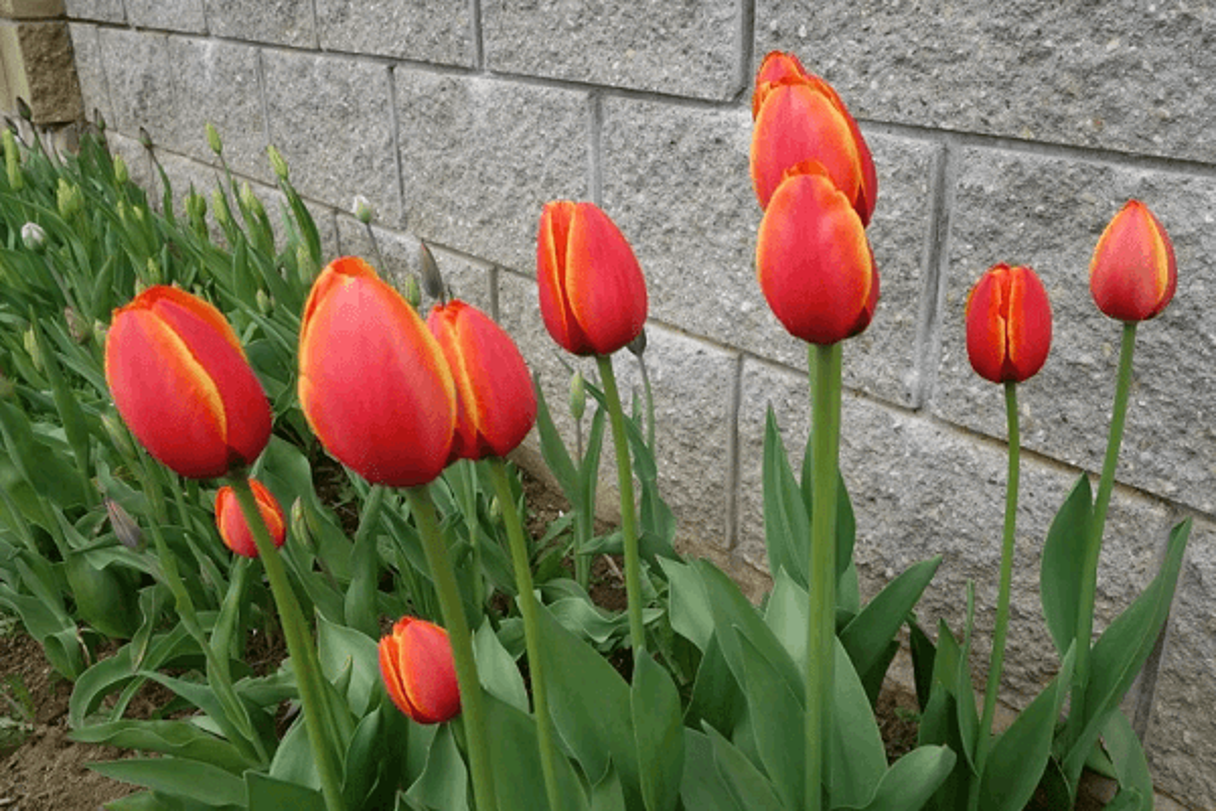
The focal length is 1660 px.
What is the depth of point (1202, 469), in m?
0.982
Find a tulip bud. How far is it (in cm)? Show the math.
Pixel: (185, 384)
Edges: (134, 299), (236, 465)
Size in pixels = sqrt((236 - 134)^2 + (465 - 299)^2) = 195 px
Actual size ≈ 7.4 cm
Distance = focal length * actual size / size in pixels = 1660 * 7.4 / 195 = 63.0 cm
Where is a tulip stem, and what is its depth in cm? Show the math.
Pixel: (1097, 532)
Edges: (1073, 739), (1129, 321)
Size in pixels = sqrt((1129 - 1073)^2 + (739 - 321)^2) = 422 px
Actual size ≈ 22.8 cm
Distance = focal length * actual size / size in pixels = 1660 * 22.8 / 422 = 89.7 cm
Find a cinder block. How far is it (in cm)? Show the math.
Pixel: (945, 515)
Edges: (742, 414), (1123, 605)
Size in pixels = sqrt((1123 - 742)^2 + (605 - 414)^2) = 426 px
Actual size ≈ 29.2 cm
Distance = focal length * actual size / size in pixels = 1660 * 29.2 / 426 = 113.8 cm
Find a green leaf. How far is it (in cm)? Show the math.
Pixel: (1067, 564)
Edges: (1056, 649), (1083, 473)
Size in pixels = sqrt((1083 - 1056)^2 + (649 - 473)^2) = 178 px
Actual size ≈ 10.3 cm
Distance = focal length * actual size / size in pixels = 1660 * 10.3 / 178 = 96.1 cm
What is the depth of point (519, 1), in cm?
135.6
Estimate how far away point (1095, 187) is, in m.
0.980
